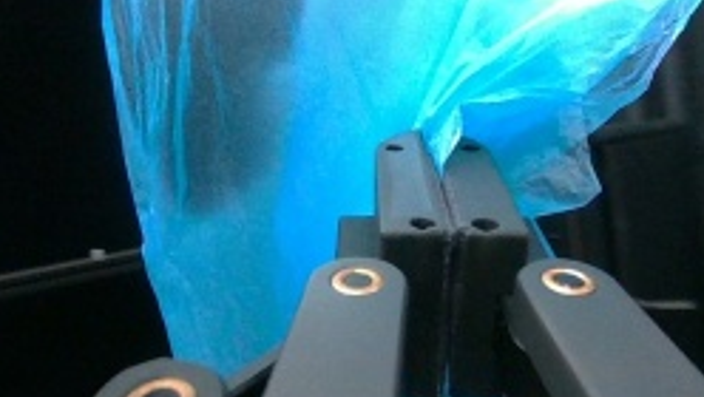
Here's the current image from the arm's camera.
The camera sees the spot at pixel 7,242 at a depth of 111.4 cm.
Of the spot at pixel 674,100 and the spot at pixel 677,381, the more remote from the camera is the spot at pixel 674,100.
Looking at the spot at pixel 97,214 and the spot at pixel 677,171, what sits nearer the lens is the spot at pixel 97,214.
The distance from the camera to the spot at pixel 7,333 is 110.0 cm.
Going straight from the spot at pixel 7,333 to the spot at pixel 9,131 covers 35.7 cm.
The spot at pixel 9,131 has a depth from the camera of 112.3 cm.
